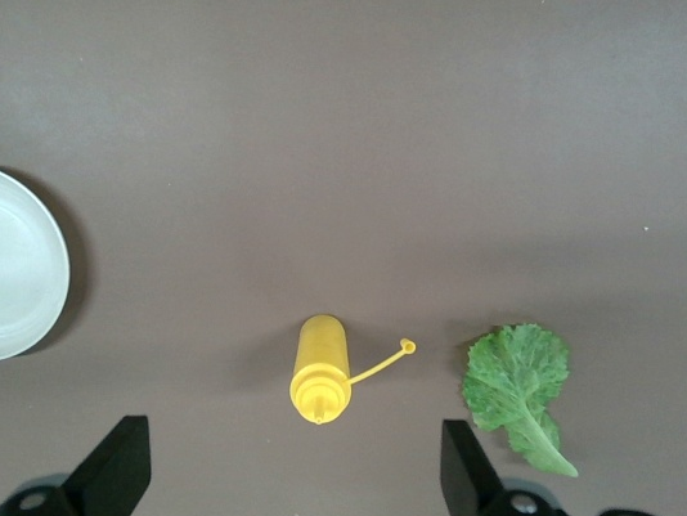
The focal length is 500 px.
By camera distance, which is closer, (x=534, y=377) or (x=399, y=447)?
(x=534, y=377)

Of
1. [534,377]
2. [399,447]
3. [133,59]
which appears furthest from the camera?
[399,447]

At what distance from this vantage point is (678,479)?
22.43 inches

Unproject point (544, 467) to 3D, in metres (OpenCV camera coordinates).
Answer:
(0.210, 0.219, 0.524)

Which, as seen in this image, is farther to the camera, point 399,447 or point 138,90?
point 399,447

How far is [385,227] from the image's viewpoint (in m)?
0.503

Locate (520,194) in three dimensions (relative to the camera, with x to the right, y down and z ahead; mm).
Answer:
(178, -64, 502)

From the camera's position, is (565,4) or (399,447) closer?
(565,4)

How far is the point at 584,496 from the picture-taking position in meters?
0.570

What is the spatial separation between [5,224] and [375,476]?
468 mm

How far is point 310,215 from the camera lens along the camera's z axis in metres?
0.498

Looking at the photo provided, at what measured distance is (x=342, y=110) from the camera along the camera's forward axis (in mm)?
480

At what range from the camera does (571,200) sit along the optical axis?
505 millimetres

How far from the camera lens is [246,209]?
49.5cm

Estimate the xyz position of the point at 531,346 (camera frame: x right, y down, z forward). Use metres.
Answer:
(0.196, 0.092, 0.522)

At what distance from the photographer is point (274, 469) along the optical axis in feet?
1.805

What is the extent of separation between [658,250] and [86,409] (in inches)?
24.65

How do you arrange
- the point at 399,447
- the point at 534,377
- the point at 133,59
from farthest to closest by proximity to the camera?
the point at 399,447, the point at 534,377, the point at 133,59

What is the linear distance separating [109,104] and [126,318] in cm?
21.5

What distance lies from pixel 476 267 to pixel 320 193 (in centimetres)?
17.6

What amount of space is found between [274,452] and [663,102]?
0.538 m

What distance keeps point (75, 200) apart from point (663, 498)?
0.718 m

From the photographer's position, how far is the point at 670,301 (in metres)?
0.529
